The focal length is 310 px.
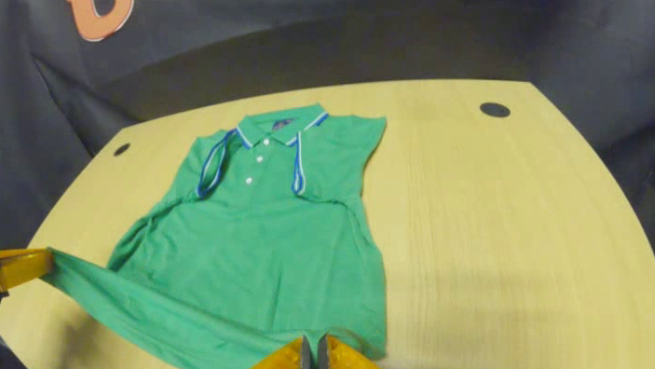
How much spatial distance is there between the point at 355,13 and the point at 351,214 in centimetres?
42.0

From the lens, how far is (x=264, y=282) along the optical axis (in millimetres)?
288

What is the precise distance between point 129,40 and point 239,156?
19.92 inches

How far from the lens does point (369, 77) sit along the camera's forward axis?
1.961 ft

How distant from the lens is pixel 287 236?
331 mm

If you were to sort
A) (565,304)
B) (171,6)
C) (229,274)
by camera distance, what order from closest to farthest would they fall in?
1. (565,304)
2. (229,274)
3. (171,6)

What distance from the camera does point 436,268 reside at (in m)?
0.267

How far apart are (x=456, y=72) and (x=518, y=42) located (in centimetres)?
16.5

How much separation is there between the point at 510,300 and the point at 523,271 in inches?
1.54

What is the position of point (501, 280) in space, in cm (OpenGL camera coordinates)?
(17.0, -10.1, -23.9)

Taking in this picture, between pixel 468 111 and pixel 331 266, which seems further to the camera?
pixel 468 111

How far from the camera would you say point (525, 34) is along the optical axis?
1.352 feet

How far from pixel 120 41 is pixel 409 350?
0.894 m

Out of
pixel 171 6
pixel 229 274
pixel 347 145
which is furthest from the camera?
pixel 171 6

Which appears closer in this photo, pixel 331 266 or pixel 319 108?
pixel 331 266

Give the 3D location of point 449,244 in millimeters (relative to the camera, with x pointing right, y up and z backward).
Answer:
(126, -68, -285)

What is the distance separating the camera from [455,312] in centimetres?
22.8

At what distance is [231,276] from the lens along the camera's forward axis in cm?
30.1

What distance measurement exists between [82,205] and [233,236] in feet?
1.493

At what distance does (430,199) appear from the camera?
1.101ft

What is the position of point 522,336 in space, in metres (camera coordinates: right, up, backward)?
(0.177, -0.148, -0.191)

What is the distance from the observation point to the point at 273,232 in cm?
33.9

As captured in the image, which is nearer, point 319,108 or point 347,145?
point 347,145
